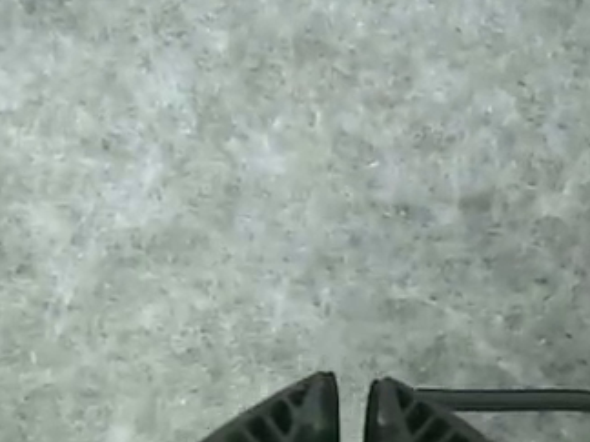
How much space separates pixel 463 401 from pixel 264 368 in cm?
4.1

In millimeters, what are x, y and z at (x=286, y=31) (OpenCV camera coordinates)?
(-1, -40, 179)

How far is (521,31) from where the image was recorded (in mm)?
173

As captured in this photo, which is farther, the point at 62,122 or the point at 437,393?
the point at 62,122

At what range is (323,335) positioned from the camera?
168mm

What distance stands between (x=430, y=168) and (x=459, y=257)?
0.02 m

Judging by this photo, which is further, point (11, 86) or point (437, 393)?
point (11, 86)

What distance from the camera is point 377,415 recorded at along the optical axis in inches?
4.65

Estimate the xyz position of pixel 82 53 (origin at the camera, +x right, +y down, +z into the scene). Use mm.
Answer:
(-44, -35, 184)

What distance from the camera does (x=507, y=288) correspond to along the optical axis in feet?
0.54

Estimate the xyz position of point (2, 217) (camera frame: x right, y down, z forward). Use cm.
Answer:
(-6.0, 0.0, 18.1)

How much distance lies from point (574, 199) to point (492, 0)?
0.05 metres

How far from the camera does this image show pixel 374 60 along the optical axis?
17.6cm

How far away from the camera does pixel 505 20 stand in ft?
0.57

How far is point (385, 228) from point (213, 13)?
0.06 m

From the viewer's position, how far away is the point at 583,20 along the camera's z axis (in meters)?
0.17

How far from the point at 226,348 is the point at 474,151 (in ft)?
0.21

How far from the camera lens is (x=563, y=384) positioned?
0.525 ft

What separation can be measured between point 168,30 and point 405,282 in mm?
74

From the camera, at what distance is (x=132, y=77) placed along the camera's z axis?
0.598ft
